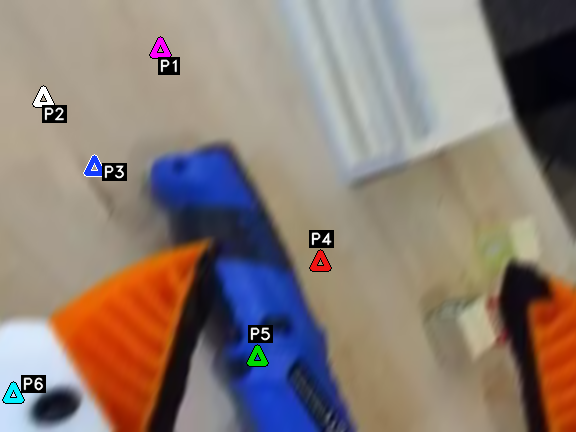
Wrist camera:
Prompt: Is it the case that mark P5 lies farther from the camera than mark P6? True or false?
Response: True

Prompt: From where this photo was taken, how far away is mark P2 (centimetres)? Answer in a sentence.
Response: I'd say 29.4 cm.

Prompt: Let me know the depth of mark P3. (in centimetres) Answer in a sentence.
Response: It's about 30.2 cm away.

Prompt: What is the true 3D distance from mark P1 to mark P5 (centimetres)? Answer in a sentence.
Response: I get 15.9 cm.

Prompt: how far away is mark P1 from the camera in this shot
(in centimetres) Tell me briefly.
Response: 33.1 cm from the camera.

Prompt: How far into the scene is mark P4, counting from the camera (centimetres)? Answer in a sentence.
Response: The camera is 36.5 cm from mark P4.

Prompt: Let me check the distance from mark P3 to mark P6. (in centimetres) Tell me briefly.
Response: roughly 15.3 cm

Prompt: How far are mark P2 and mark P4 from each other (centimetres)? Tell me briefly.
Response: Best guess: 16.2 cm.

